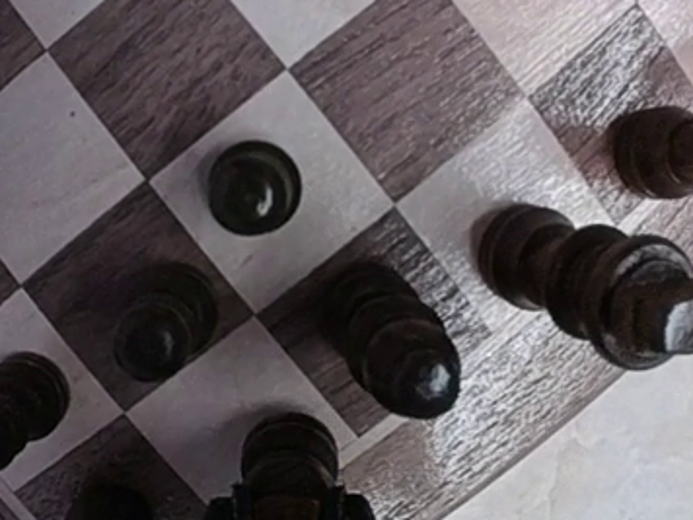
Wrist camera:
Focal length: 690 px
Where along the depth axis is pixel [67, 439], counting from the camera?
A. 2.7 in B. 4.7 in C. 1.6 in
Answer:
B
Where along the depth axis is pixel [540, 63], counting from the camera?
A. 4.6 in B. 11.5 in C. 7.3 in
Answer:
A
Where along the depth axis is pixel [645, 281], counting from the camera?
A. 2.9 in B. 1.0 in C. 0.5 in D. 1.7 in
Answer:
A
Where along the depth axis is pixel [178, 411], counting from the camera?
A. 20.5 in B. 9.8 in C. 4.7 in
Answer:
C
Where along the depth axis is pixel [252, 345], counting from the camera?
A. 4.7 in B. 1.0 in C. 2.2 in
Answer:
A
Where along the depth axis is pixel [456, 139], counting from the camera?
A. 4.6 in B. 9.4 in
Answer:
A
